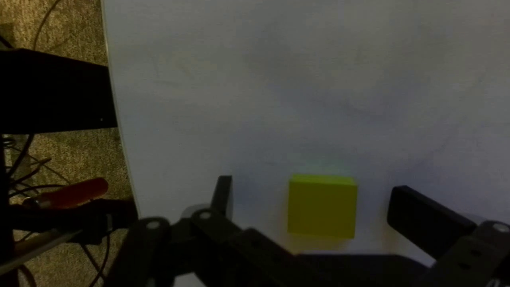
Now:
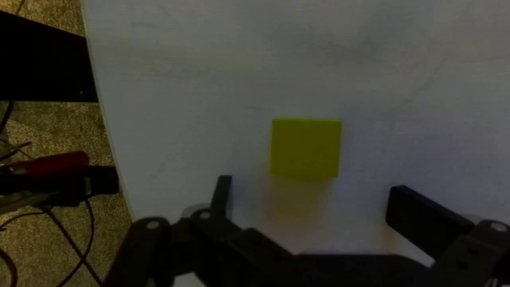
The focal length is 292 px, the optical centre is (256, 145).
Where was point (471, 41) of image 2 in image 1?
[486, 105]
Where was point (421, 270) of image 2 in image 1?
on the gripper
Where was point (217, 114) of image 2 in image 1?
[236, 168]
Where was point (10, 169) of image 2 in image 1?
[36, 201]
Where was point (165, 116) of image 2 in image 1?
[186, 167]
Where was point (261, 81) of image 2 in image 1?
[278, 138]
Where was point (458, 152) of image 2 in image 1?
[474, 212]
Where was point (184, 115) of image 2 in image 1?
[204, 167]
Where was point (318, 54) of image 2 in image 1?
[334, 114]
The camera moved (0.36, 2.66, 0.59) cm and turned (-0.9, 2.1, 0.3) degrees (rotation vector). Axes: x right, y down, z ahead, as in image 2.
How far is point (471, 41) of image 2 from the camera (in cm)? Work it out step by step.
In image 1: (486, 105)
Lens distortion: small
Without the rotation = (486, 105) rotated by (0.9, -2.1, -0.3) degrees = (469, 100)
Parallax in y = 100 - 41 = 59 px
Pixels from centre = 100 - 145 = -45 px
Depth = (focal length · move down - pixels from centre · move ahead) / parallax = (292 · 2.66 - (-45) · 0.59) / 59 = (776.72 - (-26.55)) / 59 = 803.27 / 59 = 13.6 cm
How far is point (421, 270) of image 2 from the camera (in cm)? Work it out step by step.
In image 1: it moves with the camera, so can't triangulate
Depth ≈ 7.8 cm
